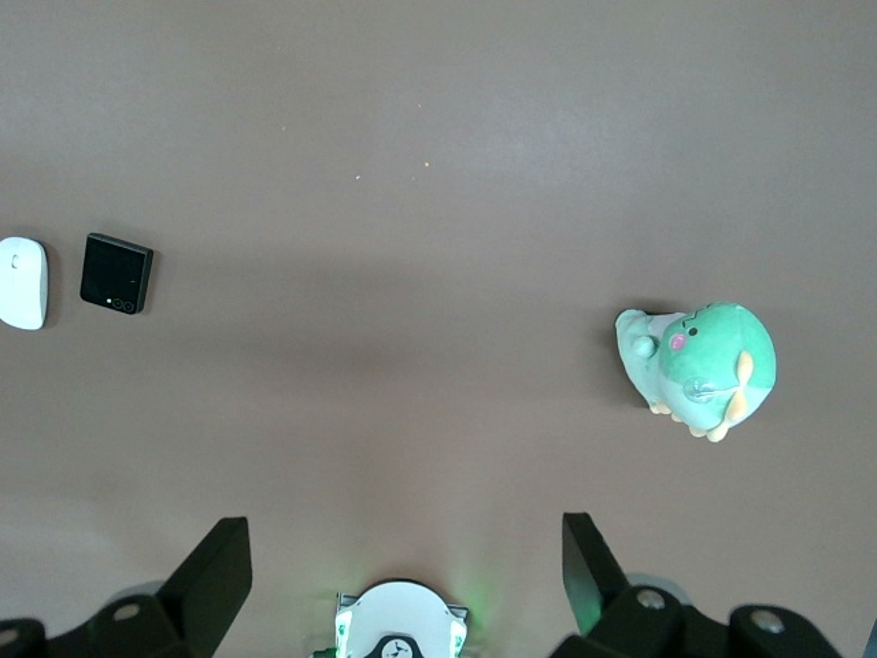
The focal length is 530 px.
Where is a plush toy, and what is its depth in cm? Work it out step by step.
Pixel: (702, 366)
Edge pixels: (693, 313), (703, 435)
Span in the image = √((703 − 693)² + (435 − 313)²) = 122 px
Physical span ≈ 11.9 cm
Depth = focal length × physical span ÷ span in the image = 530 × 11.9 ÷ 122 = 51.7 cm
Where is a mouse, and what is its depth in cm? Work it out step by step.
Pixel: (22, 257)
Edge pixels: (23, 237), (23, 328)
Span in the image = 328 − 237 = 91 px
Physical span ≈ 11.3 cm
Depth = focal length × physical span ÷ span in the image = 530 × 11.3 ÷ 91 = 65.8 cm
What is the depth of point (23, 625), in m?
0.099
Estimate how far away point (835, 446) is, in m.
0.686
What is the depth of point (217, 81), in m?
0.586
